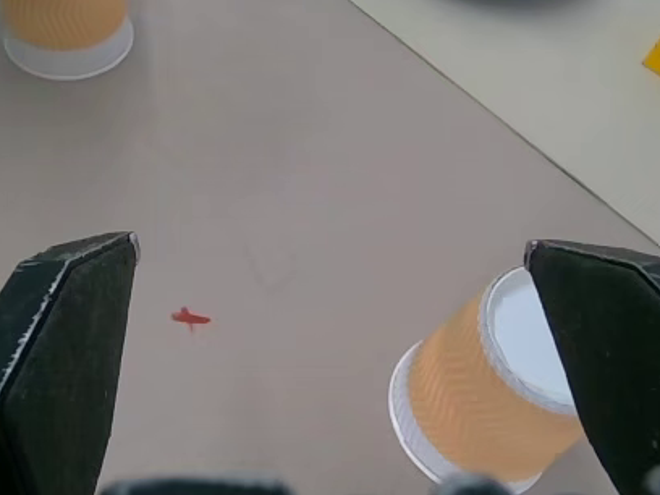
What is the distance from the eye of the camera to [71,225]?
0.973ft

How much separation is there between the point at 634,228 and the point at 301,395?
216 mm

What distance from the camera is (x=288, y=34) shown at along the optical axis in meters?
0.40

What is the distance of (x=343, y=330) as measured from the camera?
0.974ft

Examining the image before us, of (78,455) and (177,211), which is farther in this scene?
(177,211)

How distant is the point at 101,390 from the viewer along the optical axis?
81mm

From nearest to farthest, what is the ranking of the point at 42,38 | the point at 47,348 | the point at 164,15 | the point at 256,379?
1. the point at 47,348
2. the point at 256,379
3. the point at 42,38
4. the point at 164,15

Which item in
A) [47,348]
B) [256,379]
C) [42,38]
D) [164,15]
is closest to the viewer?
[47,348]

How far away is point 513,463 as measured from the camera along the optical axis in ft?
0.79

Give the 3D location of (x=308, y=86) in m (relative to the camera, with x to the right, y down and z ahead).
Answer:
(-0.013, -0.096, 0.377)

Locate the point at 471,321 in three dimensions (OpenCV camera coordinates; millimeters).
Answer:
(49, 25, 226)

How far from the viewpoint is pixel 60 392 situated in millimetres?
67

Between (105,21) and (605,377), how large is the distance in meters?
0.32

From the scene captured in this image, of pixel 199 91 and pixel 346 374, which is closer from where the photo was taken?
pixel 346 374

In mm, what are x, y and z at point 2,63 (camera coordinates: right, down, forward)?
(-182, -102, 339)

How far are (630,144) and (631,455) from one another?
36.7 cm

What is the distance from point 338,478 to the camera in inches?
10.29

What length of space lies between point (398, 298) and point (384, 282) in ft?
0.03

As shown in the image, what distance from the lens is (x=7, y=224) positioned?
11.43 inches

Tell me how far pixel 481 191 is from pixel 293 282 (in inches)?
4.90

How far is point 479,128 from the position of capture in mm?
386

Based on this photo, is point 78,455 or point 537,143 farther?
point 537,143

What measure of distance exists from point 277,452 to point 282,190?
13.3cm
